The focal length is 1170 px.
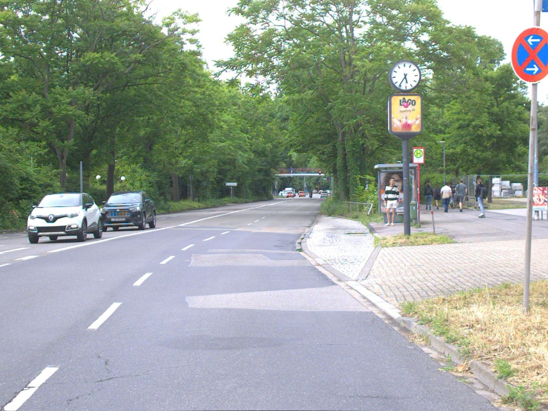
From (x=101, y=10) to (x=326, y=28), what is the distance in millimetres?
14624

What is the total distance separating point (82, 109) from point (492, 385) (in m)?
57.7

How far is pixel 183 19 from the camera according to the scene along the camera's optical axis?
72682mm

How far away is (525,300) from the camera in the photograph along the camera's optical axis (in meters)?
15.1

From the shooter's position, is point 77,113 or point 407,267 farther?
point 77,113

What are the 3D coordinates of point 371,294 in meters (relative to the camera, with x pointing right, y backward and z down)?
(1.52, -18.36, 1.38)

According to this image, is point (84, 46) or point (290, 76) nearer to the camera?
point (84, 46)

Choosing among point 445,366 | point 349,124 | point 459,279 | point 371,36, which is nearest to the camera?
point 445,366

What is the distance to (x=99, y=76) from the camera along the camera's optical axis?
64793 millimetres

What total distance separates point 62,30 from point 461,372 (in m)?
57.2

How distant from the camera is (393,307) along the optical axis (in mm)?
16191

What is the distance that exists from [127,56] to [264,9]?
10092 millimetres

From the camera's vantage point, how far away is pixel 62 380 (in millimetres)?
9698

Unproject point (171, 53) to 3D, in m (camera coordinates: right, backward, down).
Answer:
(-5.59, -63.97, -8.24)

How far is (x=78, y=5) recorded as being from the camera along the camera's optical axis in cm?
6686

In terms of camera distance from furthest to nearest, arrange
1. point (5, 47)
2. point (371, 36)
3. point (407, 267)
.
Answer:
1. point (371, 36)
2. point (5, 47)
3. point (407, 267)

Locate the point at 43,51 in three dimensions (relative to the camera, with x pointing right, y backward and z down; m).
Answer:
(-12.32, -62.58, -8.17)

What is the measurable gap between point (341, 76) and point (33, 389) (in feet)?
205

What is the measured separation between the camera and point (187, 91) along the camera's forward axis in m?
76.4

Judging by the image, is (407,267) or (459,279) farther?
(407,267)

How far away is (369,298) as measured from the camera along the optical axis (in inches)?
700

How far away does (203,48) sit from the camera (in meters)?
62.5

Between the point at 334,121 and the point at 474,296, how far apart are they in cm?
5888
